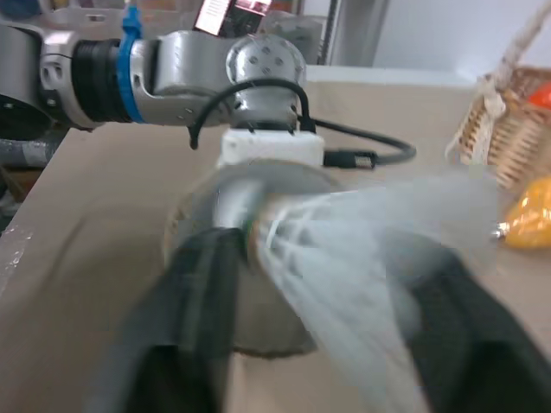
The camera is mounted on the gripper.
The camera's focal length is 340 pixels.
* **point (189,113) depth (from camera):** 24.2 cm
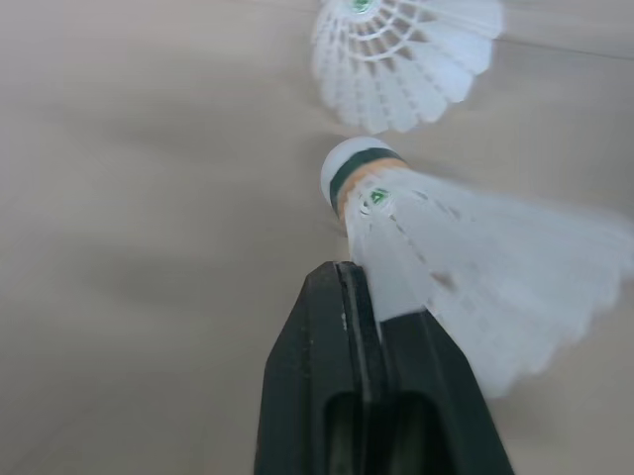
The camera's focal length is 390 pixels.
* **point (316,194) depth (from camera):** 12.4 cm
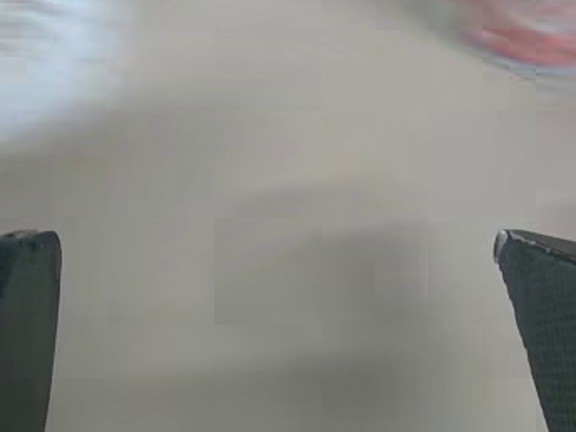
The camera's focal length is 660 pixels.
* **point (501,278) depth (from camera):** 10.0 cm
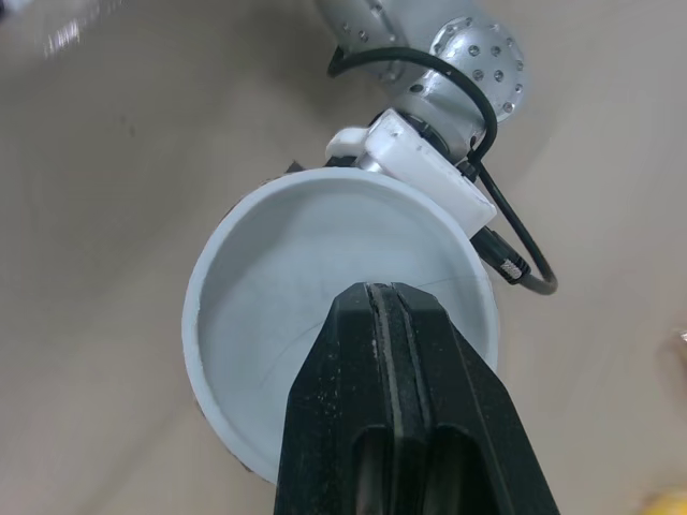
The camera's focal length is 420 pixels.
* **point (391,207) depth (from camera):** 10.3 cm
